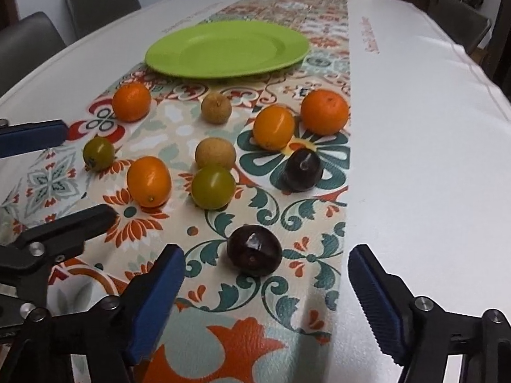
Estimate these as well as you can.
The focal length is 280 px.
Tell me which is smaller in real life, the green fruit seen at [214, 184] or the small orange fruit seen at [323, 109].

green fruit

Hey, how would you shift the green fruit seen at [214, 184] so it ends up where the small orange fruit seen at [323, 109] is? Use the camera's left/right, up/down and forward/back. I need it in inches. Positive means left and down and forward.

[-3.0, -2.3, 1.8]

